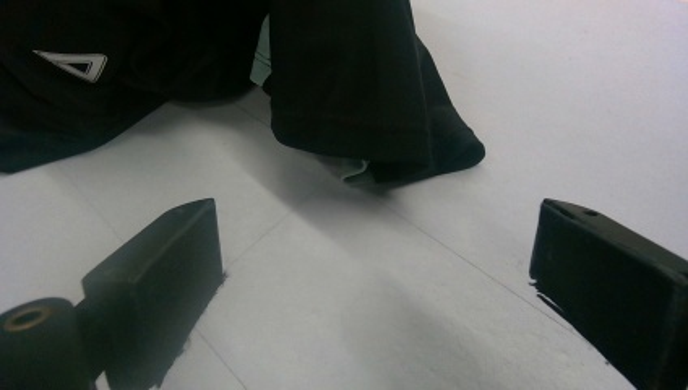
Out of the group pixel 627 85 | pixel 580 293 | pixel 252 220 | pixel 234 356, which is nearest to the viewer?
pixel 580 293

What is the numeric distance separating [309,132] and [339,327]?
0.251 ft

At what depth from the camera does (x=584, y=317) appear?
0.078 meters

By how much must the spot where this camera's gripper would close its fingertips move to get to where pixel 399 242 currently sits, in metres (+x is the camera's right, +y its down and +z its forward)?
(0.016, 0.012, 0.043)

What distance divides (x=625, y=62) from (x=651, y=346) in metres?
0.241

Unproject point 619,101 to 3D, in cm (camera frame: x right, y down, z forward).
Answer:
(16.5, -5.6, 20.8)

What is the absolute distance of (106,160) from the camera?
0.185 meters

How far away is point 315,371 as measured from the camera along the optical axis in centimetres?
12.5

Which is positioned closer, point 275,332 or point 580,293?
point 580,293

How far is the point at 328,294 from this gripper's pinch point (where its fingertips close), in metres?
0.045

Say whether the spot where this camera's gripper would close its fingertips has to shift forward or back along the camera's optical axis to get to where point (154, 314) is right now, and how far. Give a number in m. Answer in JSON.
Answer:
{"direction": "back", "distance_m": 0.046}

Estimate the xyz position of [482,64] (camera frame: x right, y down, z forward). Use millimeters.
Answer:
(92, -86, 230)

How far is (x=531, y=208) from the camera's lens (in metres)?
0.165

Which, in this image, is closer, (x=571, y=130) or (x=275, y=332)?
(x=275, y=332)

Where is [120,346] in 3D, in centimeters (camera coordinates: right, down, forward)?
(-3.9, 2.6, 6.1)

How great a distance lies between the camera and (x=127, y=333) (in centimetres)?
6.1

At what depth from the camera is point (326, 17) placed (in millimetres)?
131

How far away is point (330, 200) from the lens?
16.8 centimetres

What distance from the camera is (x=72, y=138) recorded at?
182 millimetres

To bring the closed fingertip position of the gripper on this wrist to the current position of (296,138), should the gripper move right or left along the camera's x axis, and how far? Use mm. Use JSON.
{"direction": "left", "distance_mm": 28}

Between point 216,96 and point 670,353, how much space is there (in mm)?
211

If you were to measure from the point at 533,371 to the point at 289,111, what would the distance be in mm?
133

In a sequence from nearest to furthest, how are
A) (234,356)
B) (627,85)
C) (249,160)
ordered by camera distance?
(234,356), (249,160), (627,85)

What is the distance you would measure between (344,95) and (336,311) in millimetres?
84

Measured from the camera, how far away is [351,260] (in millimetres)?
150

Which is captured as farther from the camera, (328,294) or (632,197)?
(632,197)

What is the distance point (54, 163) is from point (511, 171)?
0.238 meters
